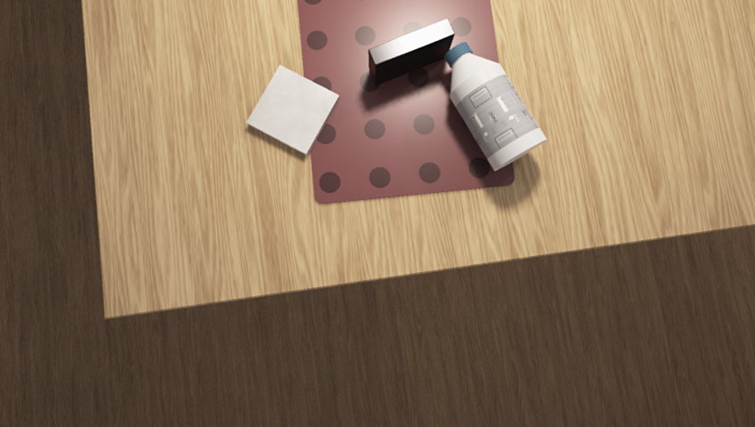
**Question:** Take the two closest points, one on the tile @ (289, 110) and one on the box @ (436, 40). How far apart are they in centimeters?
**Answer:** 5 cm

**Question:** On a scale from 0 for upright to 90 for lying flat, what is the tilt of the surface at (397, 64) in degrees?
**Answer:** 0°

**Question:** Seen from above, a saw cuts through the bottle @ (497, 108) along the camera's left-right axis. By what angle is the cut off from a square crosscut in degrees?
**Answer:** 31°

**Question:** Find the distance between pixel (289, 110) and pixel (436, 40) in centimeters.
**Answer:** 19 cm

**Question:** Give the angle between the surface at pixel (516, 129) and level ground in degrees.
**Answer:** 1°

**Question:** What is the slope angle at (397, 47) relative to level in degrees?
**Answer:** 0°

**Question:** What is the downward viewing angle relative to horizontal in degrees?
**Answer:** 83°

